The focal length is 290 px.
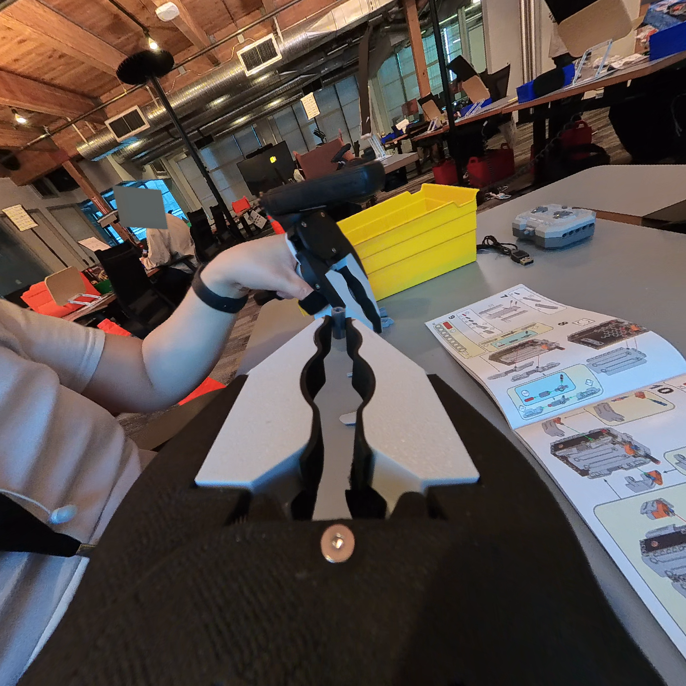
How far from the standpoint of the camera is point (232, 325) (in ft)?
1.220

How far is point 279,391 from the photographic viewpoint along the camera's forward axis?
0.089 meters

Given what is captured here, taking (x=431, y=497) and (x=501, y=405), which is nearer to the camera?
(x=431, y=497)

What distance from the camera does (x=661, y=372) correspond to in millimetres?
199

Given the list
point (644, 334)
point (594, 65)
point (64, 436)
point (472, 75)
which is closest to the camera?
point (644, 334)

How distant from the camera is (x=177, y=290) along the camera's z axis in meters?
3.240

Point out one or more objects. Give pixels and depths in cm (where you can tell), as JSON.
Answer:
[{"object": "grey hub", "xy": [553, 226], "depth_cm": 37.1}, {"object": "USB cable", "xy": [508, 252]}, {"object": "yellow bin", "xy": [416, 237], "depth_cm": 41.0}]

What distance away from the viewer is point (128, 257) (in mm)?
2127

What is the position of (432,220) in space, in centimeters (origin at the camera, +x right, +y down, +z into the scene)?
(12.3, -16.9, 39.8)

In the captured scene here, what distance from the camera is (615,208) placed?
416 millimetres

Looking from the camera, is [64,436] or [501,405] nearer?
[501,405]

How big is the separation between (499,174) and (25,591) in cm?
425.4

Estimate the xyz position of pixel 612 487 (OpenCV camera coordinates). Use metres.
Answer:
(0.149, 0.080, 0.159)

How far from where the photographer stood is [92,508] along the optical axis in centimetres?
26.1

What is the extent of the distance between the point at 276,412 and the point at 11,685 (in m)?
0.289

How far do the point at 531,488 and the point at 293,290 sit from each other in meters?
0.288

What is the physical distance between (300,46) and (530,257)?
681.9 centimetres

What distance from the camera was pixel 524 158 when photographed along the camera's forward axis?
12.132 feet
